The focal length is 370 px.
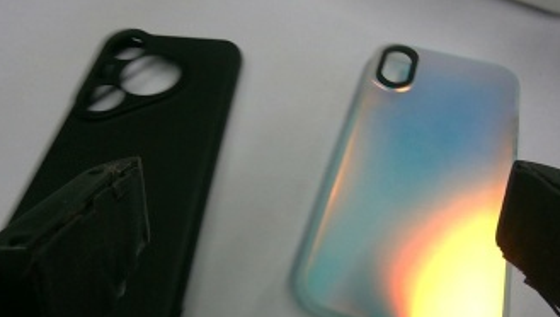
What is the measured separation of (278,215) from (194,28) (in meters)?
0.132

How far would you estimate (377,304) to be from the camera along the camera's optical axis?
0.137 meters

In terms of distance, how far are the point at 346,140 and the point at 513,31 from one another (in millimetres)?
133

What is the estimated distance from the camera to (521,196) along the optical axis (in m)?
0.079

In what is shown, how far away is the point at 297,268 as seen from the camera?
0.145 metres

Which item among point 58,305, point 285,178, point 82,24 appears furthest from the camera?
point 82,24

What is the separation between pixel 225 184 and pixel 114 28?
132 mm

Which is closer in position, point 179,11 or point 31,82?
point 31,82

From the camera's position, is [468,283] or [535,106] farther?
[535,106]

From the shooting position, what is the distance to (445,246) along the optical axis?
148 mm

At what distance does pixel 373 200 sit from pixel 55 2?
0.768 feet

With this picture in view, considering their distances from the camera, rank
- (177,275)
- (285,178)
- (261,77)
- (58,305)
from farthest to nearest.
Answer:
(261,77), (285,178), (177,275), (58,305)

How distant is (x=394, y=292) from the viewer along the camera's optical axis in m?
0.139

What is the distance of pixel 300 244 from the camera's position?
5.92 inches

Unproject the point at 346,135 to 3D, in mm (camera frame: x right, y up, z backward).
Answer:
(32, 11, -179)

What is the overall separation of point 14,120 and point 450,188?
0.702 feet

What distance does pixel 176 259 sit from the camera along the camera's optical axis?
0.138 meters

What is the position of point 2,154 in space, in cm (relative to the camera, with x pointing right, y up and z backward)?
(-13.2, 0.2, -17.7)

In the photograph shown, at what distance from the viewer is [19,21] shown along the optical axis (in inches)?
9.07

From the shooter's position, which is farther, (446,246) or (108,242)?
(446,246)

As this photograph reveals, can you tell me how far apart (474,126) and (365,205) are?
0.237 feet

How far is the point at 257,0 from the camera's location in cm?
23.6

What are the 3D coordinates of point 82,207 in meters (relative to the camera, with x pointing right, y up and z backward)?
(-0.036, -0.009, -0.067)
